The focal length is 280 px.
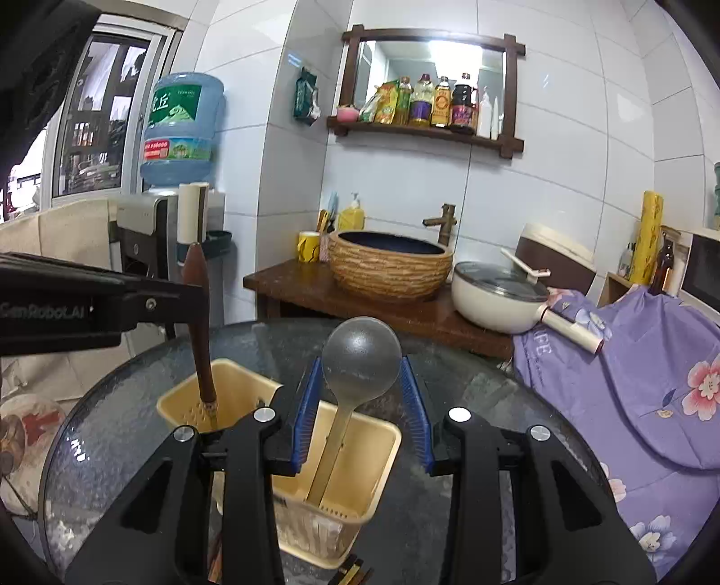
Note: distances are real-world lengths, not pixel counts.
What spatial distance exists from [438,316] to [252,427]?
68.6cm

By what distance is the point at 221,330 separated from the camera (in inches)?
20.01

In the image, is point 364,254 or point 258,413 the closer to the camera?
point 258,413

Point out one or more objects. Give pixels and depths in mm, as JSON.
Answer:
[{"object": "grey metal ladle", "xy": [360, 367], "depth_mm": 120}]

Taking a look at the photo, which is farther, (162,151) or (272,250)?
(272,250)

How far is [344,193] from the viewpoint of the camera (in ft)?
3.661

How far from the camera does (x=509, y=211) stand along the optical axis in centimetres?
91.2

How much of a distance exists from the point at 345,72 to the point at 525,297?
1.114 m

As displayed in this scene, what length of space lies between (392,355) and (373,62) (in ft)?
4.198

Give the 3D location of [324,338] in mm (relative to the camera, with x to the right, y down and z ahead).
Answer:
(-71, 96, 546)

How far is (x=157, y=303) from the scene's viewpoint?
3.49 inches

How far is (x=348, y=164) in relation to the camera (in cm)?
107.3

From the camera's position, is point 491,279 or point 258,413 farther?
point 491,279

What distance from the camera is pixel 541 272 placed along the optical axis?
63.6cm

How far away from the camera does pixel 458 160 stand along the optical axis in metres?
0.925

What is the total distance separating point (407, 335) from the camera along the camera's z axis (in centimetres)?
60.6

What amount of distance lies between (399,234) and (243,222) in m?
0.596

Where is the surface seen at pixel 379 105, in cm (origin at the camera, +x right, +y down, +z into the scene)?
(7.3, -70.3, 87.9)
